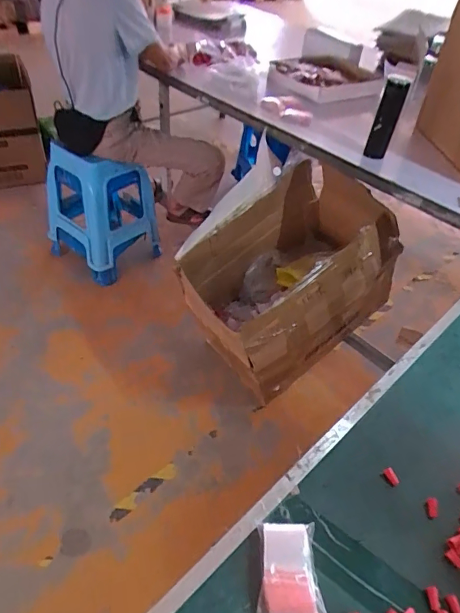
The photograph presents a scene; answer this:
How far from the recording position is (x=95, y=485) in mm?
1384

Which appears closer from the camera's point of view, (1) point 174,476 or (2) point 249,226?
(1) point 174,476

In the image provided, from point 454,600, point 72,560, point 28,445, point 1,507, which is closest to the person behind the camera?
point 454,600

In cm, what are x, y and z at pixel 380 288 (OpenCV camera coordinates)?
(52.7, -6.4, 156.2)

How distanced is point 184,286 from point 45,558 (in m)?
0.824

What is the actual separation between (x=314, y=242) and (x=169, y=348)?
71.4 cm

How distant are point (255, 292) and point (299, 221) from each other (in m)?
0.328

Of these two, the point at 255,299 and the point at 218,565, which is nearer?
the point at 218,565

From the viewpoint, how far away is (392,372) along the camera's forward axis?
769 millimetres

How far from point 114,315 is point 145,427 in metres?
0.547

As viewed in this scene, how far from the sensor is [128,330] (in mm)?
1863

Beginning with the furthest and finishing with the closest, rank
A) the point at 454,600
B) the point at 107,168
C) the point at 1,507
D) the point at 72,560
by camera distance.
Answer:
the point at 107,168, the point at 1,507, the point at 72,560, the point at 454,600

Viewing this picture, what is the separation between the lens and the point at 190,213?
2.090m

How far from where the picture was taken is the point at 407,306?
2102 mm

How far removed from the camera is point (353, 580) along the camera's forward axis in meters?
0.533

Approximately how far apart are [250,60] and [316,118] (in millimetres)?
677

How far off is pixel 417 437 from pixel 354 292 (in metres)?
0.768

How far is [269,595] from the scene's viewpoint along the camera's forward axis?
0.497 metres

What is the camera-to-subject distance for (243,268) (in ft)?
5.386

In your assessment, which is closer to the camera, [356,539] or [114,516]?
[356,539]

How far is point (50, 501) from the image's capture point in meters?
1.352

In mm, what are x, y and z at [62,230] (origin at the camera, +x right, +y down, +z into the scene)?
(-737, -332, 1964)

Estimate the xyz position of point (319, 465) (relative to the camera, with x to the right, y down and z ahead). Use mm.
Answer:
(127, 226, 636)
